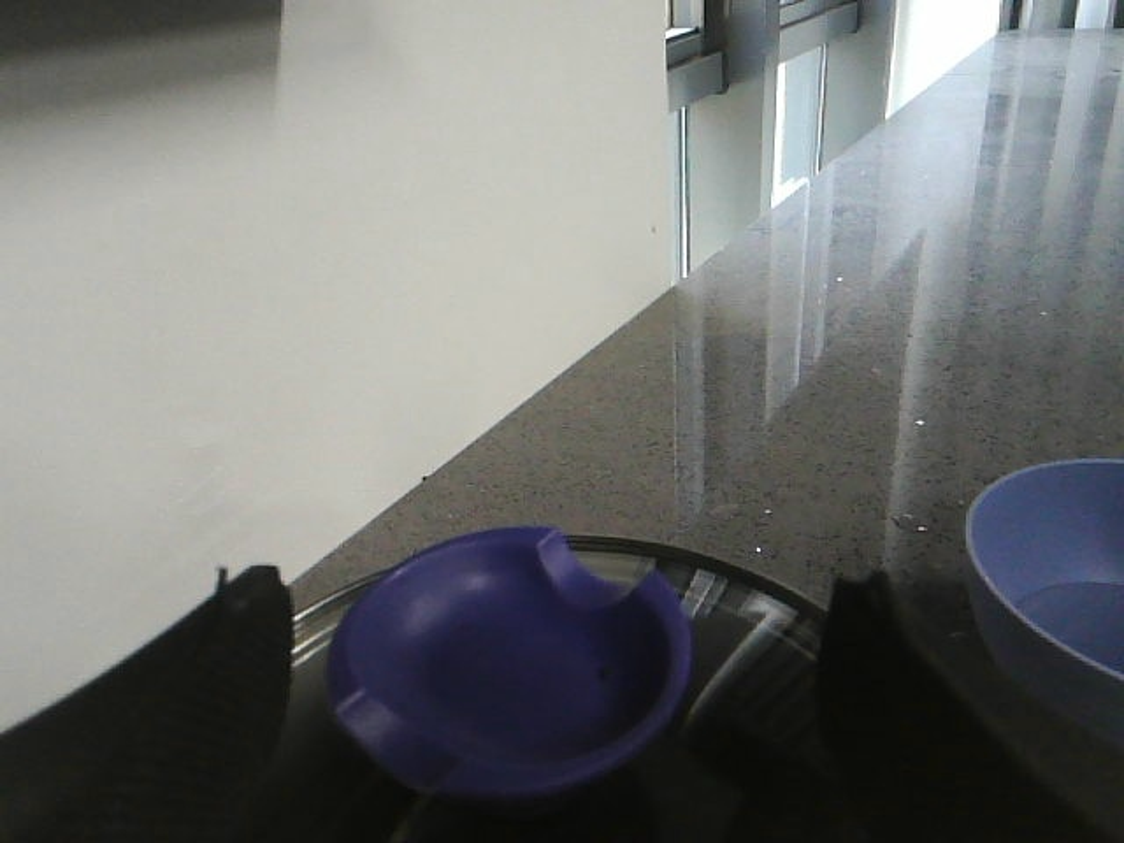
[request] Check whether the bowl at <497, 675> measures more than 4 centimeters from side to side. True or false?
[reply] true
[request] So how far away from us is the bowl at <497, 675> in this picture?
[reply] about 15.0 centimeters
